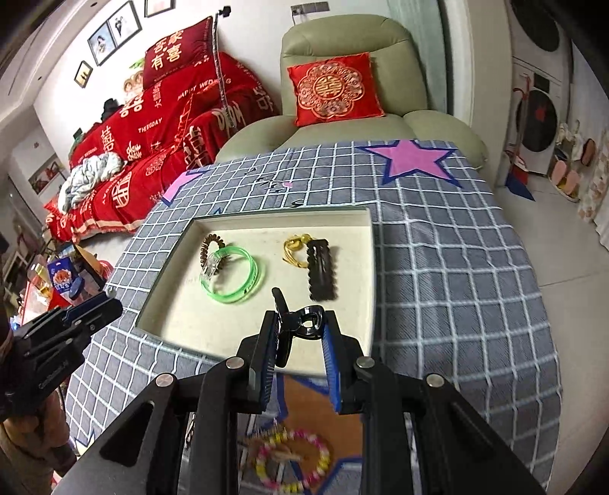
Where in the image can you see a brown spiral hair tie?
(208, 242)

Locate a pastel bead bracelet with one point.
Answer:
(293, 463)

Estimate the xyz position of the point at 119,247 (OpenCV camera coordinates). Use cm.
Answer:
(-145.6, -10.5, 150.2)

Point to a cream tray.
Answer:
(365, 267)

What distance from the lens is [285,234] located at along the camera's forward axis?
1.098ft

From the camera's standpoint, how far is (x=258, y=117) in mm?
1319

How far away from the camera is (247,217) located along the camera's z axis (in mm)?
345

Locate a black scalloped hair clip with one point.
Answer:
(322, 270)

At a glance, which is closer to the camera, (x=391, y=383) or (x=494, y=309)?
(x=391, y=383)

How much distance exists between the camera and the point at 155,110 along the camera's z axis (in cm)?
127.0

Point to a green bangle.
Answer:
[236, 274]

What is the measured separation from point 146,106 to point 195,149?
1069 mm

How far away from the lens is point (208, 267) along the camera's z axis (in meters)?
0.295

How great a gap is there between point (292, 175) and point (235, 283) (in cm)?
25.3

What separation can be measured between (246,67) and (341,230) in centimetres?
166.8

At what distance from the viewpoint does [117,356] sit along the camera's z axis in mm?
263

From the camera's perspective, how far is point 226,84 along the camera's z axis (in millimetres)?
1126

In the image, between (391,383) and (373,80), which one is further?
(373,80)

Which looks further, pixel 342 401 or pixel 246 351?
pixel 246 351

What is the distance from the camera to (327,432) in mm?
169

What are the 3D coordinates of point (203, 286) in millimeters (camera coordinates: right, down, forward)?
(-121, 34, 282)

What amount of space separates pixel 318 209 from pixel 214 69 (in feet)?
5.081
